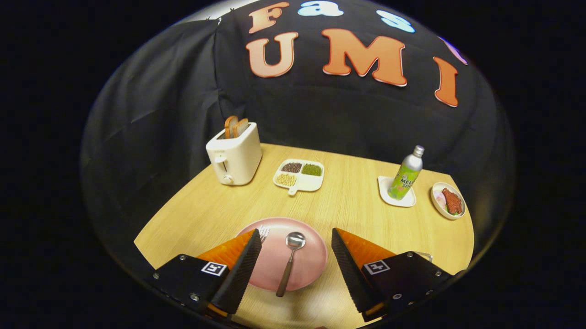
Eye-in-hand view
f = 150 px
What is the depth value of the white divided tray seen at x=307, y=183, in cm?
46.5 centimetres
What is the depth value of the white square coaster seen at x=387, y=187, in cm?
45.4 centimetres
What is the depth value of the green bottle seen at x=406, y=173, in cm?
34.2 centimetres
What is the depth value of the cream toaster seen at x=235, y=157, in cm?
39.3 centimetres
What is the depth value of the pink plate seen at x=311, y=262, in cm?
25.0 centimetres
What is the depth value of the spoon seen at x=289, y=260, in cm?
25.8 centimetres
